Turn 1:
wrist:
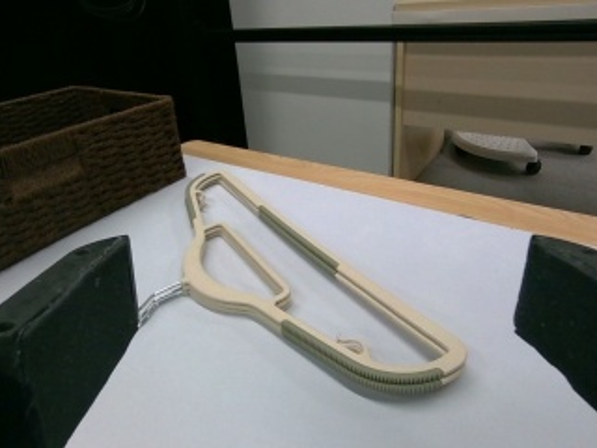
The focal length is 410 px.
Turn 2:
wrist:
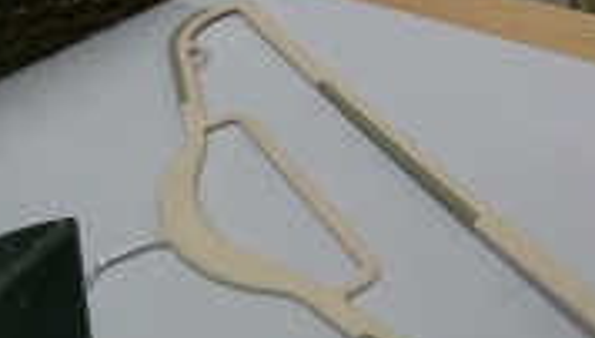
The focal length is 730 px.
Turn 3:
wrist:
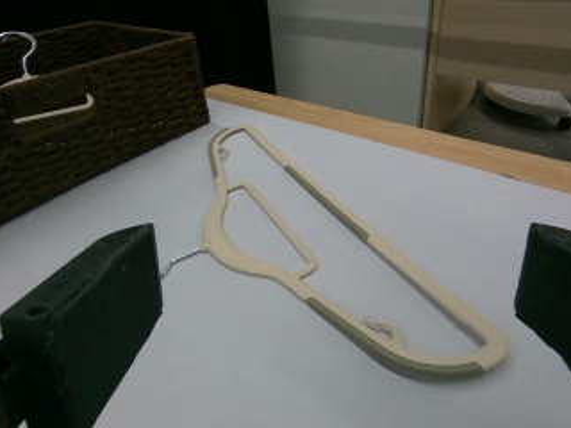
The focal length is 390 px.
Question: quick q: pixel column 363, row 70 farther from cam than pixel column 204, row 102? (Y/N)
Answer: Y.

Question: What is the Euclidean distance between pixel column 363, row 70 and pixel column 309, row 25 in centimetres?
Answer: Straight line: 27.3 centimetres.

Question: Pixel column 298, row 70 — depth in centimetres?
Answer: Approximately 165.1 centimetres.

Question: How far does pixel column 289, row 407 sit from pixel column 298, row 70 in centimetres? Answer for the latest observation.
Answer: approx 160.1 centimetres

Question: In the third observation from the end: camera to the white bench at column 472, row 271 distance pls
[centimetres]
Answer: The depth is 36.7 centimetres.

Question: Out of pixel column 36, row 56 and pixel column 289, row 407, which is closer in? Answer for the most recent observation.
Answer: Pixel column 289, row 407 is in front.

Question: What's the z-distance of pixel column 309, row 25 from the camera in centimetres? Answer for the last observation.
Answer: That's 151.6 centimetres.

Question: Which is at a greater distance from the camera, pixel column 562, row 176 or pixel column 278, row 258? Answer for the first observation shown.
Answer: It would be pixel column 562, row 176.

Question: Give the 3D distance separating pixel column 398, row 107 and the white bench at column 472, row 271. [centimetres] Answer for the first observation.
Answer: approx 127.7 centimetres

